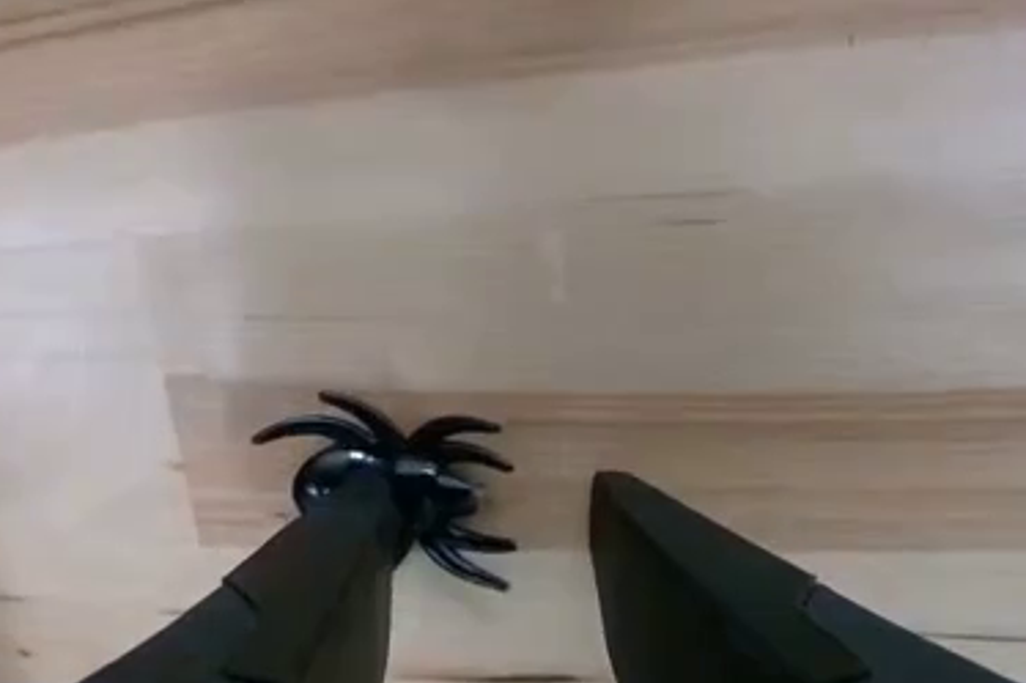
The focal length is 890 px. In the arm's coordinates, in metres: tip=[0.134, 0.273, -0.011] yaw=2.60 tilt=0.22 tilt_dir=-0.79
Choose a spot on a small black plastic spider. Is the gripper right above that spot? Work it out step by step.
Small black plastic spider: at (415, 456)
Going straight down, the gripper lands at: (507, 518)
Error right in the image ≈ -0.011 m
Error up in the image ≈ 0.009 m
Image right, in the arm's axes = (cos(yaw), sin(yaw)) = (cos(2.60), sin(2.60)) = (-0.857, 0.516)
Image up, in the arm's axes = (-sin(yaw), cos(yaw)) = (-0.516, -0.857)
Move = error right * image right + error up * image up = -0.011 * (-0.857, 0.516) + 0.009 * (-0.516, -0.857) = (0.005, -0.013) m
New position = tip + move = (0.134, 0.273) + (0.005, -0.013) = (0.139, 0.260) m
Length of the move = sqrt(0.005^2 + (-0.013)^2) = 0.014 m
Lined up (within 0.02 m)? 0.014 < 0.02, so yes
